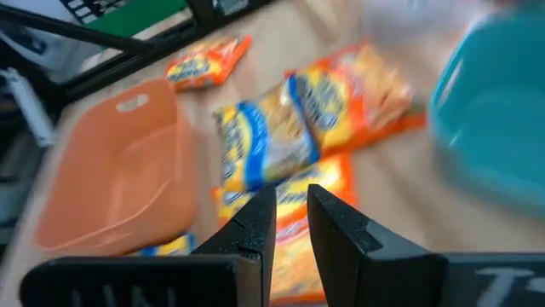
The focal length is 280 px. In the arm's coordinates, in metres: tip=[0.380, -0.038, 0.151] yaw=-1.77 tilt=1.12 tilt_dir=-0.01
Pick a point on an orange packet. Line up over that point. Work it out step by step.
Orange packet: at (354, 96)
Going straight down, the gripper lands at: (352, 293)
Offset right in the picture ≈ 0.041 m
Offset up in the picture ≈ 0.175 m
Picture right, in the arm's axes = (cos(yaw), sin(yaw)) = (cos(-1.77), sin(-1.77)) = (-0.198, -0.980)
Picture up, in the arm's axes = (-sin(yaw), cos(yaw)) = (0.980, -0.198)
Move = offset right × picture right + offset up × picture up = 0.041 × (-0.198, -0.980) + 0.175 × (0.980, -0.198) = (0.163, -0.075) m
New position = tip + move = (0.380, -0.038) + (0.163, -0.075) = (0.543, -0.113) m
Length of the move = √(0.163² + (-0.075)²) = 0.179 m
Lined up before moving (within 0.02 m)? 0.179 ≥ 0.02, so no
